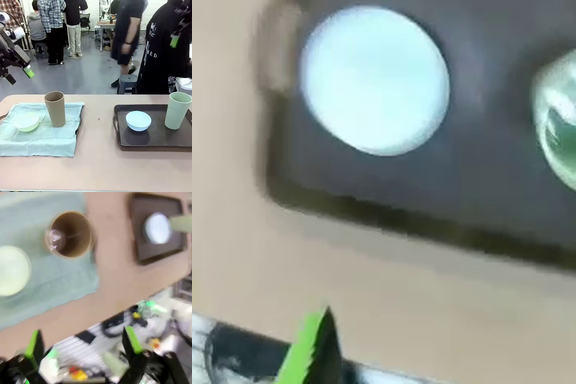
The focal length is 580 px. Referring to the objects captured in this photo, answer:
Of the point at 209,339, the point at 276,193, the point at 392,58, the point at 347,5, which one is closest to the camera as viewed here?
the point at 392,58

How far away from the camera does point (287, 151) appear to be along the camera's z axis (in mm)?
558

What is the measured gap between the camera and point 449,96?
51.9 cm

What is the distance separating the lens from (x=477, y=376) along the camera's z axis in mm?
582

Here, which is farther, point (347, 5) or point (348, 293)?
point (348, 293)

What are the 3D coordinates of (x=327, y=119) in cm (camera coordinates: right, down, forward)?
(-4.8, -6.0, 48.9)

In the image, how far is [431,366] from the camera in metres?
0.59

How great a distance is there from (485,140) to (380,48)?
13.0 centimetres

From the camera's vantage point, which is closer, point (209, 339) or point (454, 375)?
point (454, 375)

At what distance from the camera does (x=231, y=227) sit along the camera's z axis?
59.3 cm

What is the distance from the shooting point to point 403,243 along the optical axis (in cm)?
56.0

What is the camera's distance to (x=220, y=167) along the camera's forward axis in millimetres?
580

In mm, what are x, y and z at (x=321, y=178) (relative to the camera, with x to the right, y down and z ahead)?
(-61, -12, 560)

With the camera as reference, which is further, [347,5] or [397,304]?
[397,304]

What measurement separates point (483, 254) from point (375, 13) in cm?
23.9

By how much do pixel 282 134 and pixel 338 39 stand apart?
12.4 cm

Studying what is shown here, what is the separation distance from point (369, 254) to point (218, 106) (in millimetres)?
210

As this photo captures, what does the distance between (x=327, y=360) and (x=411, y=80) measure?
36.1cm

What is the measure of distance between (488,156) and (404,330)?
0.20 meters

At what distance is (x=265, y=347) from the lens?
77.1cm

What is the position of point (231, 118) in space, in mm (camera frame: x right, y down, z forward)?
(-153, -72, 566)

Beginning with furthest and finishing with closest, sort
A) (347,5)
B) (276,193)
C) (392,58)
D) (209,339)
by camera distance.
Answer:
(209,339)
(276,193)
(347,5)
(392,58)

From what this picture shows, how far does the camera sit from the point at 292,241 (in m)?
0.58
